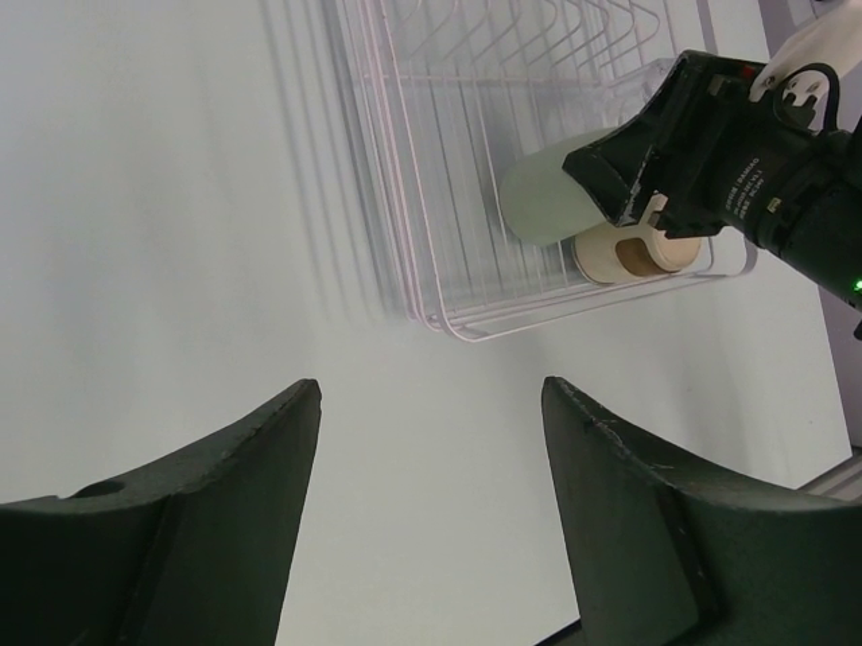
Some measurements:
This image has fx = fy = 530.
Query: Should the robot move its gripper left or right to get away from the beige cup at (622, 256)?
Result: left
Query: As seen in the picture, which way should the gripper move horizontally to make room between itself and the pale green cup at (539, 199)?
Result: left
